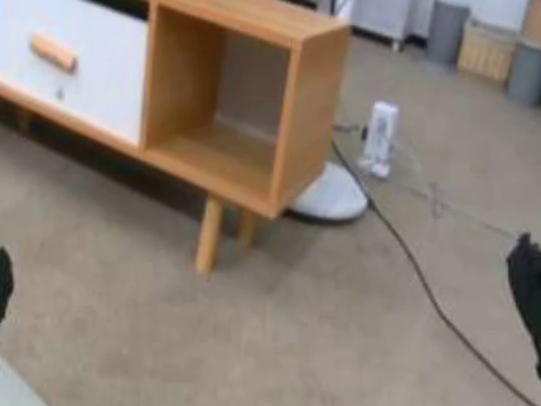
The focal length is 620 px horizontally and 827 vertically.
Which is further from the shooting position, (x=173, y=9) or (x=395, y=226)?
(x=395, y=226)

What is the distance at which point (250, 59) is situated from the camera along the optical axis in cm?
143.9

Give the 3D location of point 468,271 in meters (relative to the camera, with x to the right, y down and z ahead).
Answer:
(0.485, 0.130, 1.561)

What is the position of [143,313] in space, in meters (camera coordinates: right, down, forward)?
(-0.233, 0.151, 1.096)

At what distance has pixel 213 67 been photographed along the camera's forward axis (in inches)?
56.37

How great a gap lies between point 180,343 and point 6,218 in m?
0.470

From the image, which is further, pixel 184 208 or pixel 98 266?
pixel 184 208

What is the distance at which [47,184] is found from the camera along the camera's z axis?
141.5 cm

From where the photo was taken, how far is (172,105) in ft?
4.258

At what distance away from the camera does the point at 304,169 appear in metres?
1.254

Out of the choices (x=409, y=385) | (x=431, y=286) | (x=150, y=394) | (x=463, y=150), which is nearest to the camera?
(x=150, y=394)

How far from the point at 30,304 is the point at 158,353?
238 mm

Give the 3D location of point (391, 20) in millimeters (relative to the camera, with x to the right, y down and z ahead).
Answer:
(733, -835, 3953)

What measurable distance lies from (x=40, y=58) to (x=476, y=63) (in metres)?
2.980

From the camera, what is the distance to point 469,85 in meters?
3.528

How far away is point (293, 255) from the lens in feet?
4.647

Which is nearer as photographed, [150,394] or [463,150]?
[150,394]

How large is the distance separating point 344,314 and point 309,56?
0.404m

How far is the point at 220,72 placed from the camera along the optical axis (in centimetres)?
146.7

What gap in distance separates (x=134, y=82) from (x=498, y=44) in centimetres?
292.7

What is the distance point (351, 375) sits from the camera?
1.101 m

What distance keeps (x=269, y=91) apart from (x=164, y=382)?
0.647 m

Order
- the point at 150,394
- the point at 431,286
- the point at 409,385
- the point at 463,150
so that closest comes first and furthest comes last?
the point at 150,394 → the point at 409,385 → the point at 431,286 → the point at 463,150
